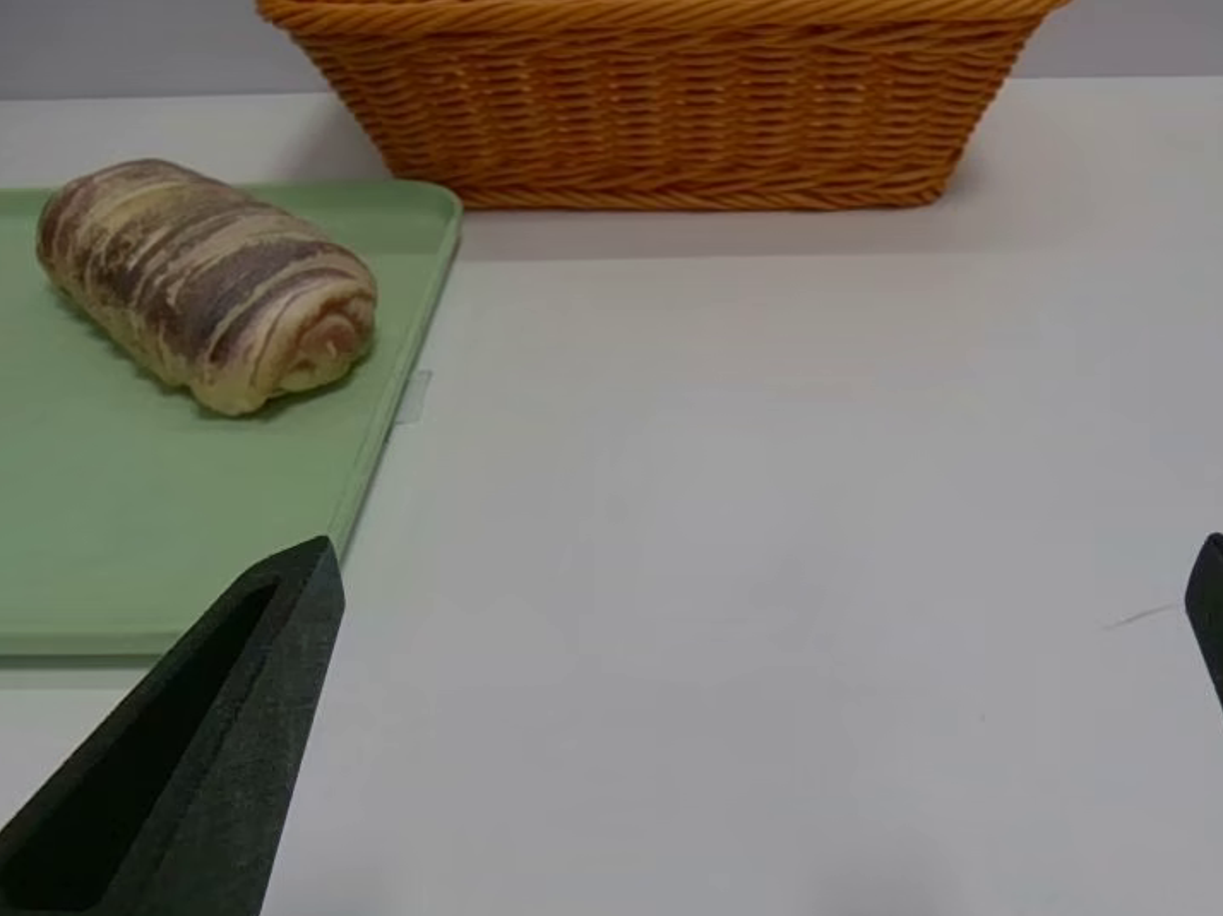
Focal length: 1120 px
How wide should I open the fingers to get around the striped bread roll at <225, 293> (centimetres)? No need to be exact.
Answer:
Around 6 cm, I'd say.
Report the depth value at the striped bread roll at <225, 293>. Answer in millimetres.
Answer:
325 mm.
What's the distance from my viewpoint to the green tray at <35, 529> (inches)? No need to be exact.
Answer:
The green tray at <35, 529> sits about 12 in away.
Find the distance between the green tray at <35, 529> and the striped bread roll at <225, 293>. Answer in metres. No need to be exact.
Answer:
They're about 0.09 m apart.
